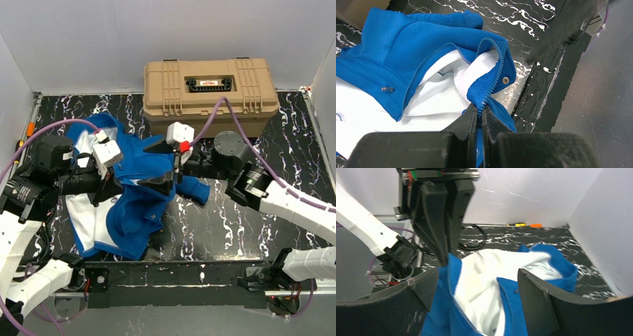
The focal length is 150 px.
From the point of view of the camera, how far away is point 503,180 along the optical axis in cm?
62.6

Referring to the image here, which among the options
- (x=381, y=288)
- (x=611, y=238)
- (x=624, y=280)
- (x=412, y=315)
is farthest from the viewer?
(x=611, y=238)

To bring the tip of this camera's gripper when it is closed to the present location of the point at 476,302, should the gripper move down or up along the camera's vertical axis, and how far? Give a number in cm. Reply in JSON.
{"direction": "down", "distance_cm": 11.7}

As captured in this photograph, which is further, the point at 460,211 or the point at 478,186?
the point at 478,186

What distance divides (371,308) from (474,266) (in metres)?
0.439

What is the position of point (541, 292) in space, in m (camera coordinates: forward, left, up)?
(0.087, -0.033, -0.022)

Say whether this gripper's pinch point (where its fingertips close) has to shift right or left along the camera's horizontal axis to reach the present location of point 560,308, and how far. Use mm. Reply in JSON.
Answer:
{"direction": "right", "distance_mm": 41}

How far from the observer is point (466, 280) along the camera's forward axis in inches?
18.83

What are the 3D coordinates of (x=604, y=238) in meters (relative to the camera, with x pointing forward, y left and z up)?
(0.633, -0.506, 0.062)

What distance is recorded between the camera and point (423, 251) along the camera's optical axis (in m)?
0.572

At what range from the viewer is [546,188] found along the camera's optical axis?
2.211 feet

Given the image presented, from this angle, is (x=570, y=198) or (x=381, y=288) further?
(x=570, y=198)

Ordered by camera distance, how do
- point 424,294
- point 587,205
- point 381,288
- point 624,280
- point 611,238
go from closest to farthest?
point 424,294, point 381,288, point 624,280, point 611,238, point 587,205

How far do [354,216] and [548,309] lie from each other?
0.421 metres

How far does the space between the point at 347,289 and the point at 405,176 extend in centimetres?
49.5

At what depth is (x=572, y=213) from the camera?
2.625ft

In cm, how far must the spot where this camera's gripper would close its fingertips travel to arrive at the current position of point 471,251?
45.8

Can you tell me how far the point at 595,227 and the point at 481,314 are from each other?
640 mm

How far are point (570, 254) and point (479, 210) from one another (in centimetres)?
46.3

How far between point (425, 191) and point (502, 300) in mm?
328

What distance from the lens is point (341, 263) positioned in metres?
0.498

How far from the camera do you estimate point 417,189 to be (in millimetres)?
139

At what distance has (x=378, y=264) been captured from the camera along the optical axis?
1.681 feet

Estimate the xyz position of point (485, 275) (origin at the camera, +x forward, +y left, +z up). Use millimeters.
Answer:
(479, -3, -67)

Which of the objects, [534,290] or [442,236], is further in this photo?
[442,236]

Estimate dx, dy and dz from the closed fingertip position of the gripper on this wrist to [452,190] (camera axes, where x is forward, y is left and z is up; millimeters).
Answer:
(4, 25, 82)

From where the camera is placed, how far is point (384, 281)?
1.562 ft
